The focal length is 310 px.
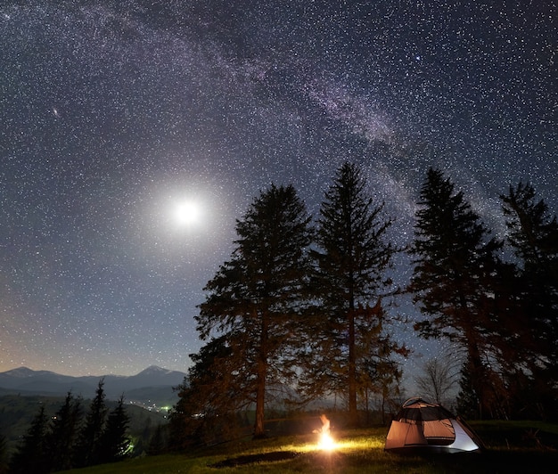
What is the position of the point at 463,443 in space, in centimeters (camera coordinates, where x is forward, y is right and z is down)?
(1034, 607, 680)

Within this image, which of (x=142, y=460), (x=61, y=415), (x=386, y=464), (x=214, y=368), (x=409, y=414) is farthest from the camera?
(x=61, y=415)

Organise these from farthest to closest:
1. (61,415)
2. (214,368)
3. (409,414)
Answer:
(61,415) → (214,368) → (409,414)

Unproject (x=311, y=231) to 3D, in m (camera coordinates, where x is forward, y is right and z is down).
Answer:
(20.16, 2.09, -0.37)

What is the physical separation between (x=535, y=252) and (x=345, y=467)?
2227 cm

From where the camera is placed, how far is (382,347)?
665 inches

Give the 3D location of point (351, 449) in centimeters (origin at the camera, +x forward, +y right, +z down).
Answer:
(1133, 262, 767)

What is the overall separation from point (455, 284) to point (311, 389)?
36.1ft

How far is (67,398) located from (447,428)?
2042 inches

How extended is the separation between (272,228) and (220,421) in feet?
35.7

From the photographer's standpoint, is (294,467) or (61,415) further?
(61,415)

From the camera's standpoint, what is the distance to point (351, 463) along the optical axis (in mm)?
9391

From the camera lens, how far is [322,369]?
17000mm

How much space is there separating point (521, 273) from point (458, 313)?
296 inches

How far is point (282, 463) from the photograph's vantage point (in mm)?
10492

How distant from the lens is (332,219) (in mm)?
21266

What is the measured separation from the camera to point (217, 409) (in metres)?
15.7

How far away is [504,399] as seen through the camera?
17.3 meters

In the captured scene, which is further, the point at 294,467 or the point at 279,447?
the point at 279,447

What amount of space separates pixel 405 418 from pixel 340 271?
8.52 m

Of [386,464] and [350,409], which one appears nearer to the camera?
[386,464]

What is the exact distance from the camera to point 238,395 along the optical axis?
16156 mm

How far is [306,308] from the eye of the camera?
58.3ft
